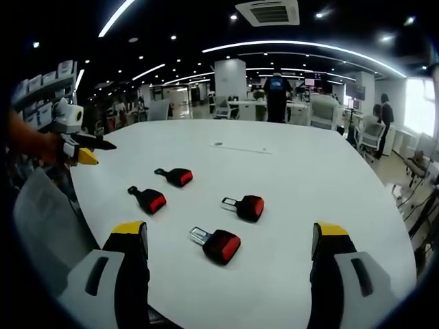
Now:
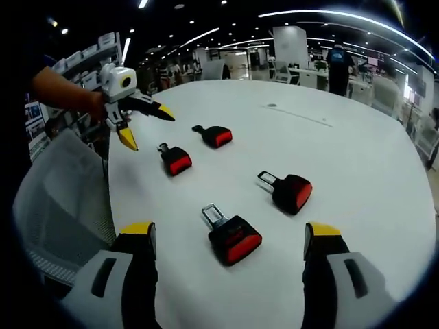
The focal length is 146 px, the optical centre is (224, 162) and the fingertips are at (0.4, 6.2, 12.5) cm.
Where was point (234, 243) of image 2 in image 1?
[223, 247]
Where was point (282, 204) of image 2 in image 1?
[246, 216]
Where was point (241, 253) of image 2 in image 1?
[230, 253]
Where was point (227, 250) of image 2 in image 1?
[221, 252]
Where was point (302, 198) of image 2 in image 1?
[259, 209]
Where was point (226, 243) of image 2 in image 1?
[218, 248]
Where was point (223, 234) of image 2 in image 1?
[214, 242]
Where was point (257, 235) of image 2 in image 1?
[237, 238]
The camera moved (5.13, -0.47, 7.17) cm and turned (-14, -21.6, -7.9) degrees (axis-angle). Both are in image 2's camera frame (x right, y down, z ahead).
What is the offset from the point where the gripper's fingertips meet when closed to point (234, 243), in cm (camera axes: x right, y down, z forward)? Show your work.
In image 1: (223, 247)
Lens distortion: too large to triangulate
Depth by eye: about 13.8 cm
Right of the camera: about 1.1 cm
Down from the camera: about 8.7 cm
From the fingertips = (right, down, depth) - fingertips = (1.1, 8.7, 13.8) - (0.4, 6.2, 12.5) = (0.7, 2.5, 1.3) cm
If I closed now, would that point be between the fingertips? no
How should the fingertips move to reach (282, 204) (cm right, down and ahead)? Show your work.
In image 1: (246, 216)
Lens distortion: too large to triangulate
Depth by eye: about 18.6 cm
Right of the camera: about 8.2 cm
Down from the camera: about 5.9 cm
From the fingertips = (right, down, depth) - fingertips = (8.2, 5.9, 18.6) - (0.4, 6.2, 12.5) = (7.8, -0.3, 6.1) cm
If I closed now, would that point be between the fingertips? no
